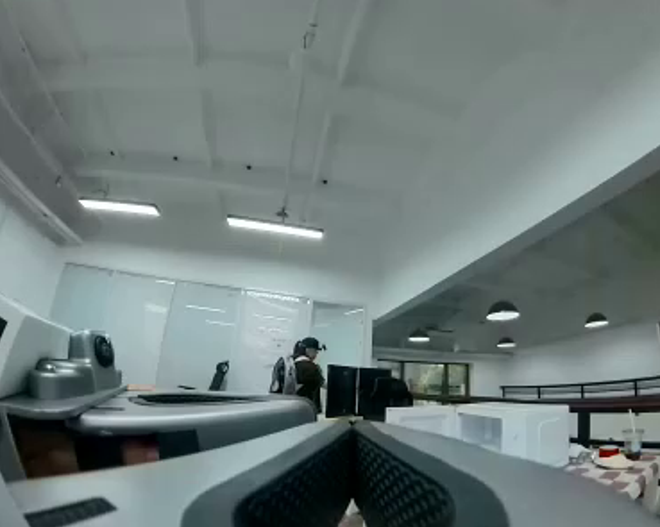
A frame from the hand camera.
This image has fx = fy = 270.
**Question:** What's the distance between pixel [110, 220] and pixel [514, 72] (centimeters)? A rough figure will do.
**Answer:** ~589 cm

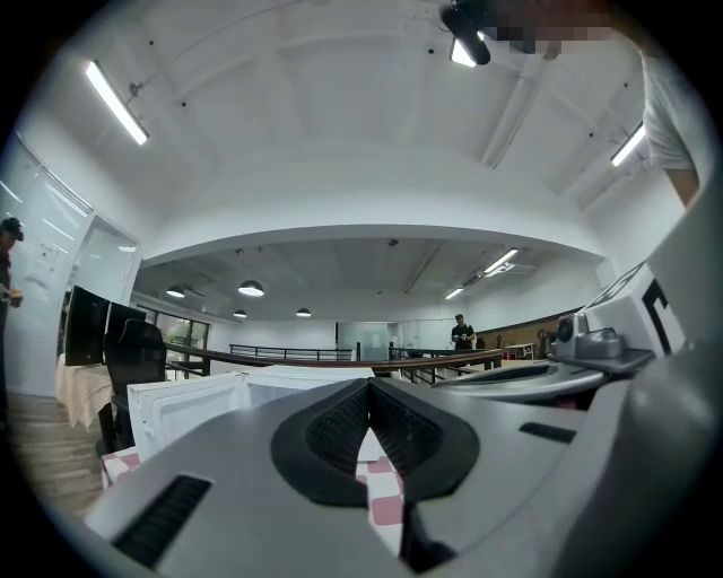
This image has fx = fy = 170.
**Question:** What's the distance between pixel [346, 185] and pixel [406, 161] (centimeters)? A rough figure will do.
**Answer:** ~82 cm

